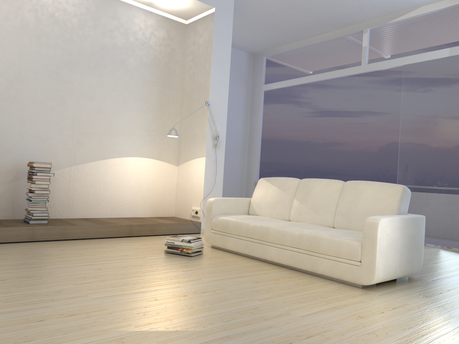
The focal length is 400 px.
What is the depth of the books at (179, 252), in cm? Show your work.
Endpoints: (164, 250), (201, 252)
True size ≈ 38.7 cm
Size in the image = √((201 - 164)² + (252 - 250)²) = 37 px
Distance from the camera = focal length · true size / size in the image = 400 · 38.7 / 37 = 418.4 cm
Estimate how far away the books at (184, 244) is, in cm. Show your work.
Endpoints: (164, 244), (203, 244)
True size ≈ 39.8 cm
Size in the image = 203 - 164 = 39 px
Distance from the camera = focal length · true size / size in the image = 400 · 39.8 / 39 = 408.2 cm
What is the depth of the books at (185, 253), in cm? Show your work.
Endpoints: (164, 251), (202, 253)
True size ≈ 40.0 cm
Size in the image = √((202 - 164)² + (253 - 251)²) = 38 px
Distance from the camera = focal length · true size / size in the image = 400 · 40.0 / 38 = 421.1 cm
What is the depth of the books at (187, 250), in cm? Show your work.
Endpoints: (167, 248), (203, 249)
True size ≈ 37.4 cm
Size in the image = √((203 - 167)² + (249 - 248)²) = 36 px
Distance from the camera = focal length · true size / size in the image = 400 · 37.4 / 36 = 415.6 cm
